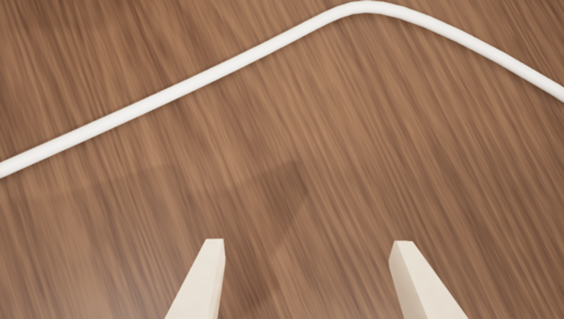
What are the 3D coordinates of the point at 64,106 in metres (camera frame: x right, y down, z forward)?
(-0.089, -0.022, 0.144)

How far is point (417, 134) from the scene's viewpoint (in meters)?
0.161

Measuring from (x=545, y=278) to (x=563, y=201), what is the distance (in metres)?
0.037

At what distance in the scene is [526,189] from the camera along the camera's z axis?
6.36 inches

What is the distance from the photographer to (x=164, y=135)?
14.7 cm

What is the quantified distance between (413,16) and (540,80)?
0.069 m

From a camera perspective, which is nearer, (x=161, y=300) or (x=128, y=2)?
(x=161, y=300)

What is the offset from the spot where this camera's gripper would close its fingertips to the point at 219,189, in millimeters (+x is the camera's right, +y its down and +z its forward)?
(-34, -14, 43)

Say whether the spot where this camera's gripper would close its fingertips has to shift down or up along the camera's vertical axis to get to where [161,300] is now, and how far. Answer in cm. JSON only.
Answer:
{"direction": "down", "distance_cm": 2.8}

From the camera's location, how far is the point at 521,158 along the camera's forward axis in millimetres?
164

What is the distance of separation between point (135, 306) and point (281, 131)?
90mm

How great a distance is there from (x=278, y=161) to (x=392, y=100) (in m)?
0.061

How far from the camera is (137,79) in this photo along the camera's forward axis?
0.150m

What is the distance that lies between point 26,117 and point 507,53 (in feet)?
0.726

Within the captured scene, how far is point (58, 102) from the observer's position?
5.68 inches

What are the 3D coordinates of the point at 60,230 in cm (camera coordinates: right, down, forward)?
(-8.5, 2.7, 13.4)

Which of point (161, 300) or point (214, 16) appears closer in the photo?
point (161, 300)

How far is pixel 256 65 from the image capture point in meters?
0.158

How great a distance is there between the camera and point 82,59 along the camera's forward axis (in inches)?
5.86

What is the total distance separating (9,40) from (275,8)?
11.4 cm

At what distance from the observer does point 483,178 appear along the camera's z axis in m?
0.160

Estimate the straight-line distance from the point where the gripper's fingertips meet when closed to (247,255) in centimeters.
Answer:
4.7

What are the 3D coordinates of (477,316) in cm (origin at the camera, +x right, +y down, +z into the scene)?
(8.2, 6.6, 14.7)
